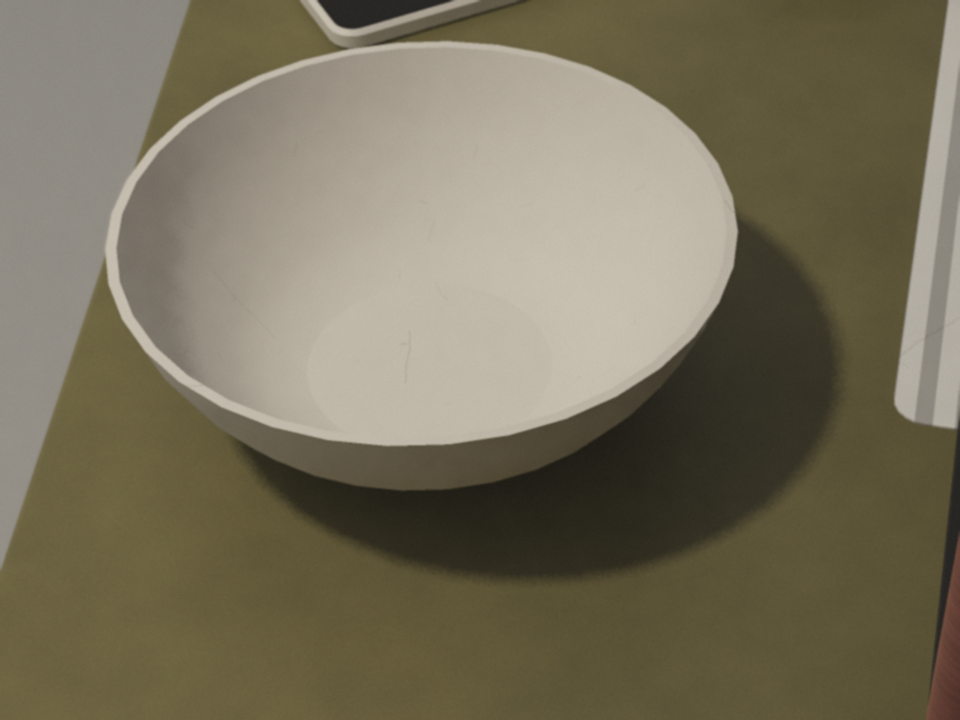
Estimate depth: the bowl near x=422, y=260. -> 68.3 centimetres
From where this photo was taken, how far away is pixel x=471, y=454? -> 55.6 centimetres
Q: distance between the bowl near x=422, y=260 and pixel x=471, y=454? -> 13.9 centimetres
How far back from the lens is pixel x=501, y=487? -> 61.9 centimetres
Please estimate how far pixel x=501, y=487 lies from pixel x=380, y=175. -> 12.1 centimetres
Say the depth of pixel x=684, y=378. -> 64.9 centimetres
